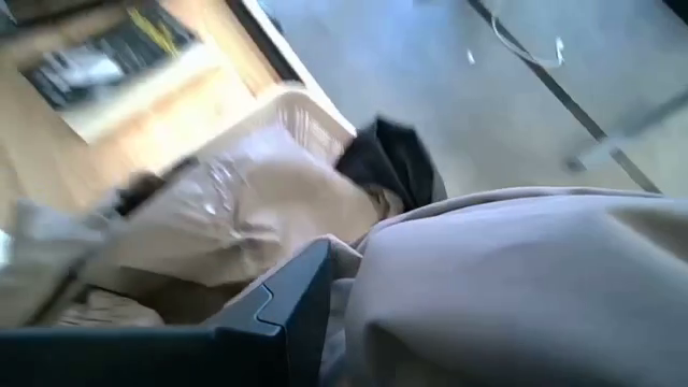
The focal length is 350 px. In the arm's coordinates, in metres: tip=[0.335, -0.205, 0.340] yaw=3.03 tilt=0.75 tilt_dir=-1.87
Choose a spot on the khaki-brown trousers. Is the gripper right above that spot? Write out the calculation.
Khaki-brown trousers: at (516, 281)
Spot straight below the gripper: (308, 311)
Offset right in the image ≈ 0.021 m
Offset up in the image ≈ -0.013 m (measured parallel to the ground, though from here the point appears above the landing spot)
Image right, in the arm's axes = (cos(yaw), sin(yaw)) = (cos(3.03), sin(3.03)) = (-0.994, 0.111)
Image up, in the arm's axes = (-sin(yaw), cos(yaw)) = (-0.111, -0.994)
Move = offset right × image right + offset up × image up = 0.021 × (-0.994, 0.111) + (-0.013) × (-0.111, -0.994) = (-0.019, 0.015) m
New position = tip + move = (0.335, -0.205) + (-0.019, 0.015) = (0.316, -0.190) m
Length of the move = √((-0.019)² + 0.015²) = 0.024 m
Lined up (within 0.02 m)? 0.024 ≥ 0.02, so no
